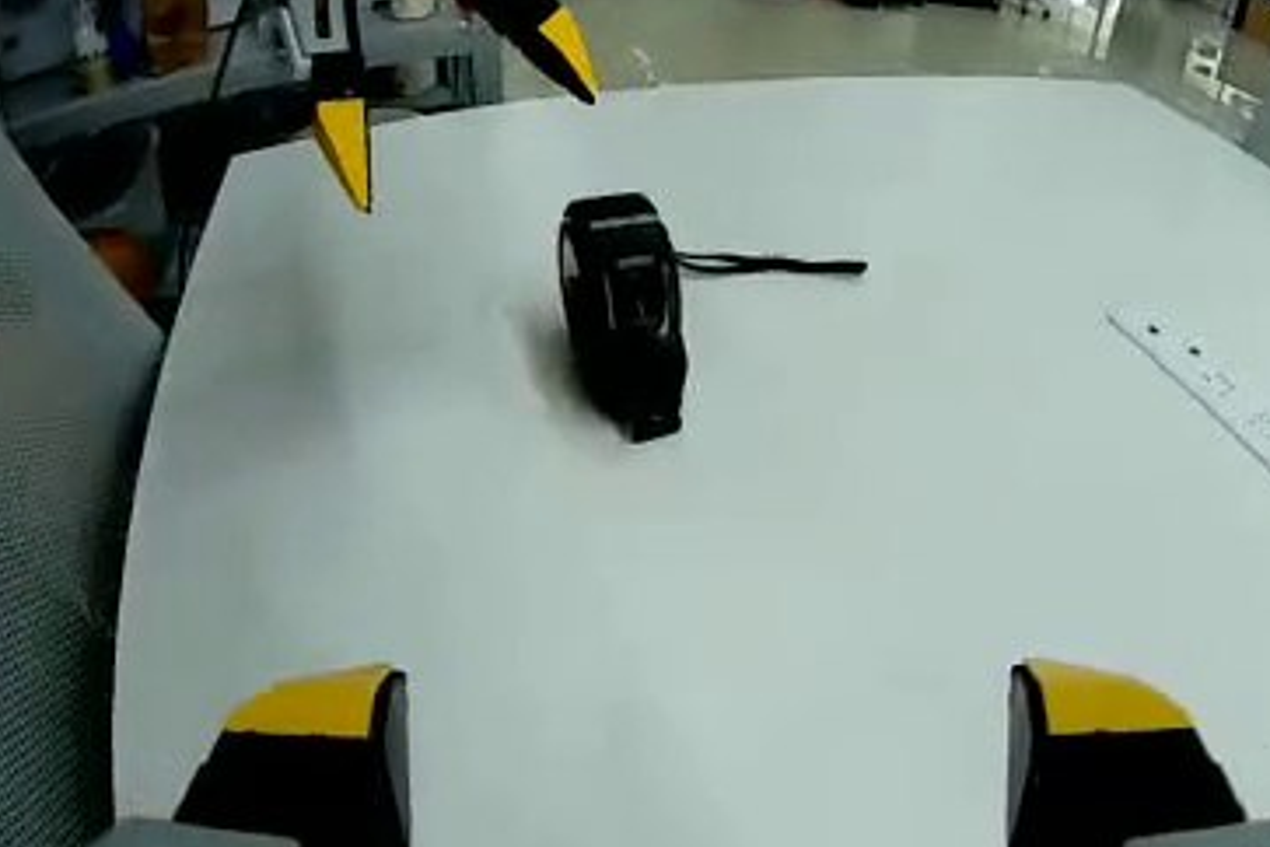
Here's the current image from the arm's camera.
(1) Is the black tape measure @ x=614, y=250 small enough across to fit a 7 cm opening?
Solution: Yes.
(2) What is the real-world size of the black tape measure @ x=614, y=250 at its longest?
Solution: 10.9 cm.
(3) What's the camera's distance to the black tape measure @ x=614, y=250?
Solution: 31.8 cm.
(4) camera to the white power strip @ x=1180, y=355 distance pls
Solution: 41.6 cm.
